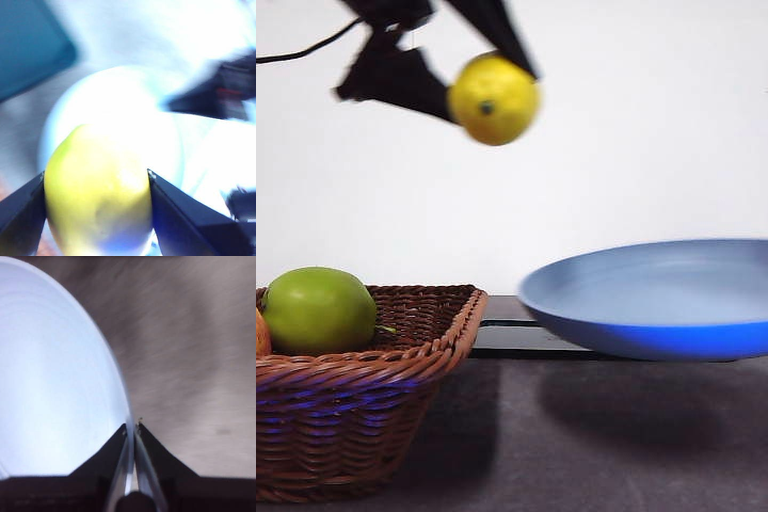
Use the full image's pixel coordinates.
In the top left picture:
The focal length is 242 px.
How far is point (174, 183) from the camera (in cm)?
43.3
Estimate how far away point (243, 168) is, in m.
0.545
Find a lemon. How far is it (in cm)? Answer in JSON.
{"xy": [98, 194], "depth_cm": 9.8}
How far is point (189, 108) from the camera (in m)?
0.287
